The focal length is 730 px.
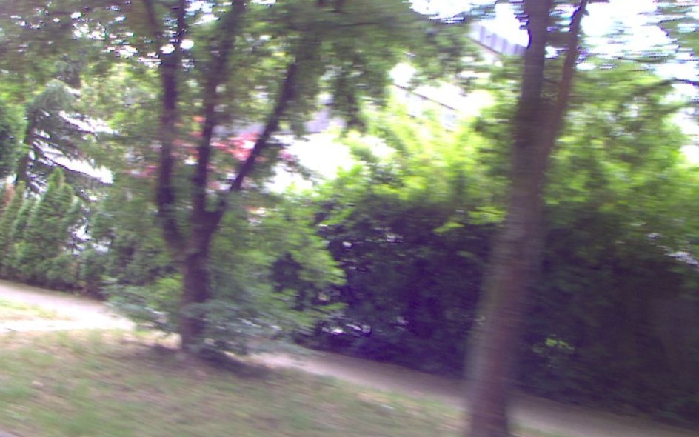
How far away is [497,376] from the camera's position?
5.18 meters

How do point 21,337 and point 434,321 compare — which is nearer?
point 21,337

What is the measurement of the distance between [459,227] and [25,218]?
9078mm

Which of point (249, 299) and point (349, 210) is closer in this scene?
point (249, 299)

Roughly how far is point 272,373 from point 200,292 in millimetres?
1158

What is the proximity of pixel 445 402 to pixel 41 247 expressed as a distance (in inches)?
372

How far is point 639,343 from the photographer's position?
408 inches

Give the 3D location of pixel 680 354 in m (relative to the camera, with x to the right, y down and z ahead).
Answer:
(4.64, 1.87, 10.92)

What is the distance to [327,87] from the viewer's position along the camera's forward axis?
387 inches

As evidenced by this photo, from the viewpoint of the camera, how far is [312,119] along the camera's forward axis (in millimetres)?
8481

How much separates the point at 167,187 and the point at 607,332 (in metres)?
7.24

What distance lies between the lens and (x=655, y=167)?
31.1 feet

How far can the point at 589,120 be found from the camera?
8.98 metres

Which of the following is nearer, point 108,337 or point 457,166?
point 108,337

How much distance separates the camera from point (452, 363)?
1079 centimetres

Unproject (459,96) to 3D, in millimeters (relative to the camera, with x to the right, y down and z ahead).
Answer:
(1165, -1268, 8161)

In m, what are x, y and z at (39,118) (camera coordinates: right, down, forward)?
(-9.40, -2.92, 21.33)

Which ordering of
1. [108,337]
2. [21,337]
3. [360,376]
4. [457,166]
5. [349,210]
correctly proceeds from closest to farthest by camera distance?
[21,337]
[108,337]
[360,376]
[457,166]
[349,210]

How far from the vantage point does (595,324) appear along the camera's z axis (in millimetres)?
9824

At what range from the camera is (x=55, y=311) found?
1035 centimetres

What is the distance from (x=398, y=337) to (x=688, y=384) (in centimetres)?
375

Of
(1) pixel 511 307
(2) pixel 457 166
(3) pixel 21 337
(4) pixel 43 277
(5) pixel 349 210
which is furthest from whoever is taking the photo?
(4) pixel 43 277

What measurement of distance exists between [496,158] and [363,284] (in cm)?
351
